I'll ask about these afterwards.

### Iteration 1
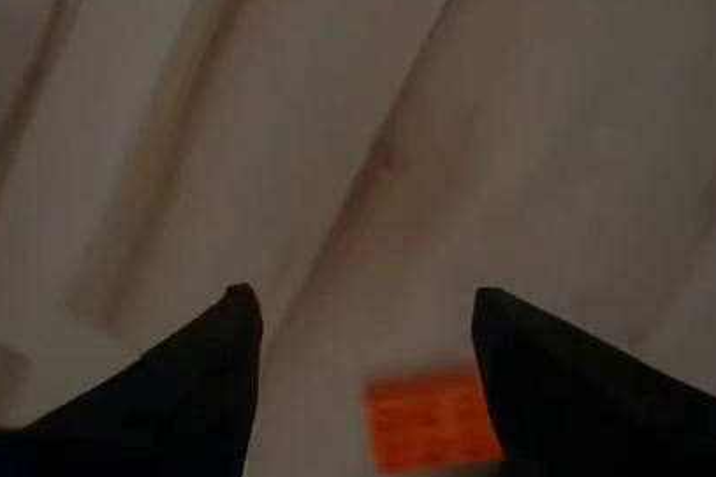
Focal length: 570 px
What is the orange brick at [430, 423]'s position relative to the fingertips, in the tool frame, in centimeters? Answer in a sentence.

Move 3.3 centimeters to the right, 9.9 centimeters down and 9.0 centimeters forward.


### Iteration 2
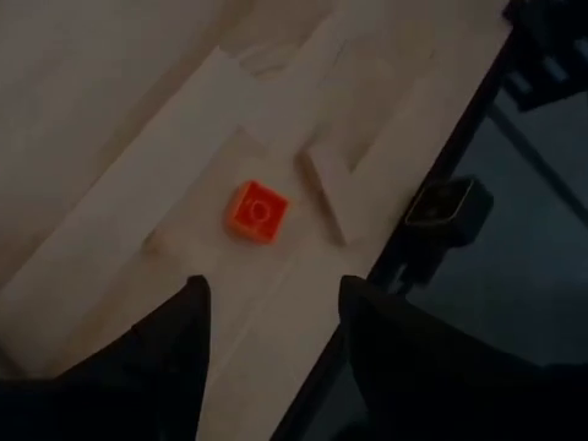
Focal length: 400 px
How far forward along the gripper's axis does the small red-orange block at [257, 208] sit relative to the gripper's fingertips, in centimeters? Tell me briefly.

Close to 15.2 centimeters.

